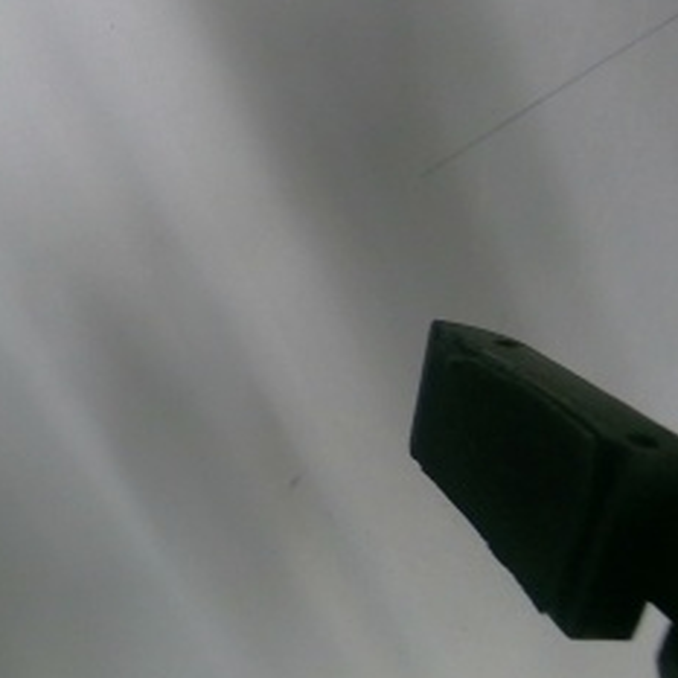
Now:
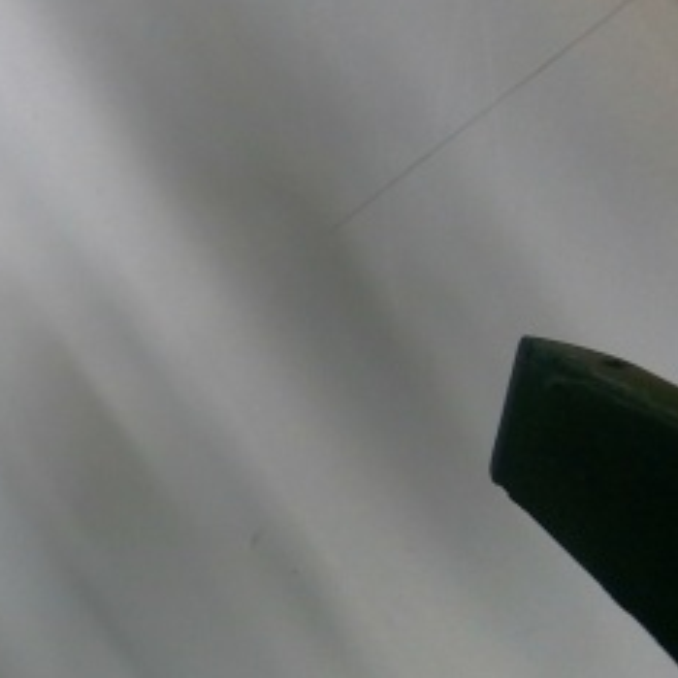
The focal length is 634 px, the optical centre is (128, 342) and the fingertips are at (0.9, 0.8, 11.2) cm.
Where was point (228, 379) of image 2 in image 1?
[288, 325]
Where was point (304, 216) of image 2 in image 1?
[399, 156]
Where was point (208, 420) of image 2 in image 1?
[261, 364]
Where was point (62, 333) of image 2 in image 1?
[123, 264]
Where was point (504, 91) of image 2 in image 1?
[661, 21]
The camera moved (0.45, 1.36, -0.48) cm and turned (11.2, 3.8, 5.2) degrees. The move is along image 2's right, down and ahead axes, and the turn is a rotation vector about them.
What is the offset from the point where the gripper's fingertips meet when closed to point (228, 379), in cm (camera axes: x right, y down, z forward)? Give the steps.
Match in image 1: (288, 325)
Lens distortion: small
Without the rotation = (288, 325) rotated by (-11.2, -3.8, -5.2) degrees = (249, 437)
Disparity in y = 437 - 379 = 58 px
Pixels from centre = 437 - 342 = 95 px
Depth = (focal length · move down - pixels from centre · move ahead) / disparity = (634 · 1.36 - 95 · (-0.48)) / 58 = (862.24 - (-45.6)) / 58 = 907.84 / 58 = 15.7 cm
Right of the camera = (x - centre x) · depth / focal length = (228 - 128) · 15.7 / 634 = 2.5 cm
Down from the camera = (y - centre y) · depth / focal length = (379 - 342) · 15.7 / 634 = 0.9 cm
From the fingertips = (right, down, depth) - fingertips = (2.5, 0.9, 15.7) - (0.9, 0.8, 11.2) = (1.6, 0.1, 4.5) cm
Would closing now pinch that exact spot? no
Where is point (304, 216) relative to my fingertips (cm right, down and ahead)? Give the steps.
Match in image 1: (399, 156)
Lens distortion: small
Without the rotation = (399, 156) rotated by (-11.2, -3.8, -5.2) degrees = (330, 267)
Disparity in y = 267 - 216 = 51 px
Pixels from centre = 267 - 342 = -75 px
Depth = (focal length · move down - pixels from centre · move ahead) / disparity = (634 · 1.36 - (-75) · (-0.48)) / 51 = (862.24 - 36) / 51 = 826.24 / 51 = 16.2 cm
Right of the camera = (x - centre x) · depth / focal length = (304 - 128) · 16.2 / 634 = 4.5 cm
Down from the camera = (y - centre y) · depth / focal length = (216 - 342) · 16.2 / 634 = -3.2 cm
From the fingertips = (right, down, depth) - fingertips = (4.5, -3.2, 16.2) - (0.9, 0.8, 11.2) = (3.6, -4.0, 5.0) cm
Would closing now pinch that exact spot? no
